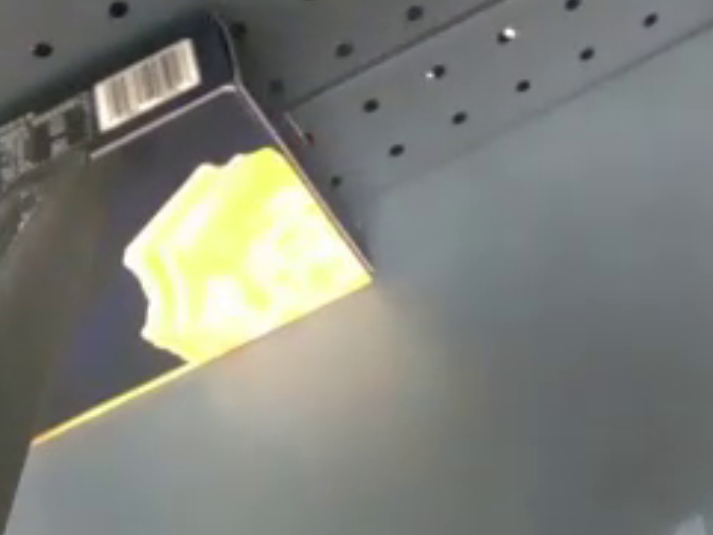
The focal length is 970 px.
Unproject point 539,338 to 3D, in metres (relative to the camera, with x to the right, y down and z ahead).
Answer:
(0.058, 0.022, 0.306)

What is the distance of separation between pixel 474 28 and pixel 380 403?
0.126 metres

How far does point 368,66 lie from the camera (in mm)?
317

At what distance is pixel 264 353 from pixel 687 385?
0.141 meters

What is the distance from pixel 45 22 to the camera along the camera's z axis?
0.274 metres

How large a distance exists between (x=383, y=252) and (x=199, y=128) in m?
0.100

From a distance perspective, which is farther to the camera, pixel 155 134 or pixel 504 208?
pixel 504 208

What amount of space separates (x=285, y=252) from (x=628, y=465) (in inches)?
4.86

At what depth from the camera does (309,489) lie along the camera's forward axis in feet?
1.009

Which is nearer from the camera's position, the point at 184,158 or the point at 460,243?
the point at 184,158

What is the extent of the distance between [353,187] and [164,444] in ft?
0.368

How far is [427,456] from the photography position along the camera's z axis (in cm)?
29.9

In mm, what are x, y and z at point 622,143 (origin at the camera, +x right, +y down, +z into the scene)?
(92, -43, 333)

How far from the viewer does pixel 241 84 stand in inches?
10.30

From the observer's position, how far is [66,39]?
28.0 cm

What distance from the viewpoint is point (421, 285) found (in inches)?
13.08

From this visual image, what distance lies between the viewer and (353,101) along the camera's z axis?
32.7 cm

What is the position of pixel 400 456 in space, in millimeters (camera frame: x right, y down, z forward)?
(14, 58, 302)

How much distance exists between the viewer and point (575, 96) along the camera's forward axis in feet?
1.148

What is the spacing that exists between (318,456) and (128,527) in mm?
68
